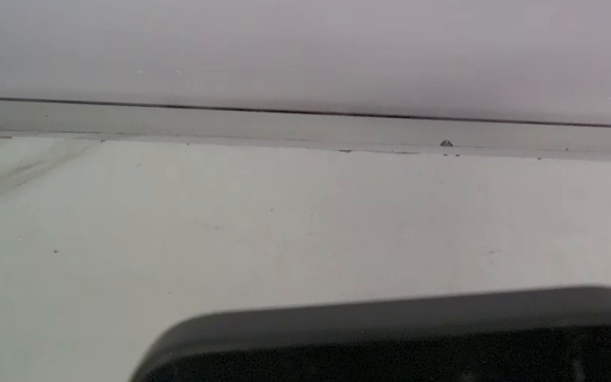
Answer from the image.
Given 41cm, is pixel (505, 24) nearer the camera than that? yes
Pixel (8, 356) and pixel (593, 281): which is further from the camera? pixel (8, 356)
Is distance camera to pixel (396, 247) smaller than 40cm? yes
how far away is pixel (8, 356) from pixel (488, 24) around 25.5cm
